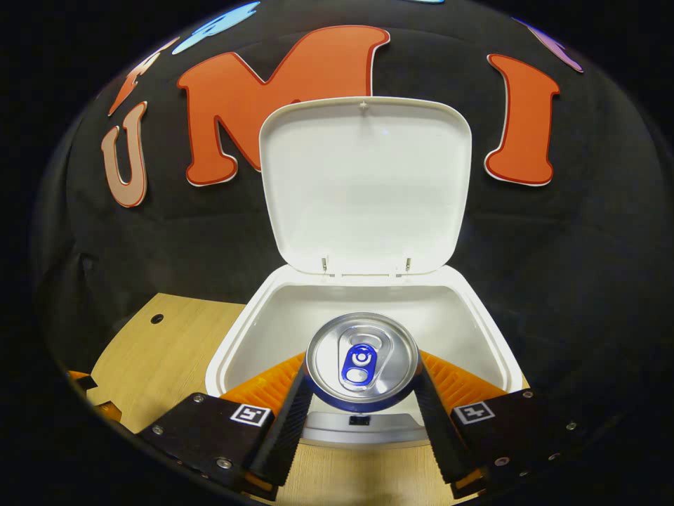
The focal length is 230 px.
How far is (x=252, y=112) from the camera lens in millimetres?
257

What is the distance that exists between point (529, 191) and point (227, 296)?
30.97 inches

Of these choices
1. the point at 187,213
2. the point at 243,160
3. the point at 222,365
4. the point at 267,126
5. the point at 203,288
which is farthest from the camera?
the point at 203,288

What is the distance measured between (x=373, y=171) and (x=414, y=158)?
0.040 meters

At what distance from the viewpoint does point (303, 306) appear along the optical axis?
257 millimetres

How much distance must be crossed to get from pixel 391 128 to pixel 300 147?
0.082 m

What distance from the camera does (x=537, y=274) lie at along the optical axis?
1.321 ft

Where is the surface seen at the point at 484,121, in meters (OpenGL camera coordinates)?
(0.213, 0.230, -0.228)

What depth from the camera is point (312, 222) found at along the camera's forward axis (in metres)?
0.224

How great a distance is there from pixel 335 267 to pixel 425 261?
3.87 inches

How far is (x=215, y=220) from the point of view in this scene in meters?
0.404

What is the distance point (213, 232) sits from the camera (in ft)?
1.398

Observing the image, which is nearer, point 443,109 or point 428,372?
point 428,372

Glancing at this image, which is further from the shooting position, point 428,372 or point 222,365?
point 222,365

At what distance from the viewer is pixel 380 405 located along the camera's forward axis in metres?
0.092

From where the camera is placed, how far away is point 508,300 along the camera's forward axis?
47.8 centimetres

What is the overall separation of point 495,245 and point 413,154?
33.7cm

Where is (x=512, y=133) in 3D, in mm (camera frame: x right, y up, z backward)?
(269, 221, -226)

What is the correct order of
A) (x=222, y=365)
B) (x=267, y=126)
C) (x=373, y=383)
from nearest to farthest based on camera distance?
(x=373, y=383)
(x=222, y=365)
(x=267, y=126)

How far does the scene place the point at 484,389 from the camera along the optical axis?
0.073m

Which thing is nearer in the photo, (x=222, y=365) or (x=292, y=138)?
(x=222, y=365)

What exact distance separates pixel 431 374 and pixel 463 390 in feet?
0.078

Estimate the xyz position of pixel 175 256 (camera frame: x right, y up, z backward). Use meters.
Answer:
(-0.437, -0.006, -0.493)
